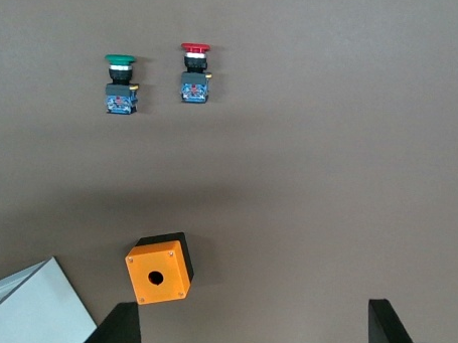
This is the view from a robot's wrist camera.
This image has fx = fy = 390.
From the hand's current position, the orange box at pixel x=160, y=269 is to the left.
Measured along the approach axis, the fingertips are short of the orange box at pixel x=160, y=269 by 375 millimetres.
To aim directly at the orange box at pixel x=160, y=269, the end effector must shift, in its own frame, down.
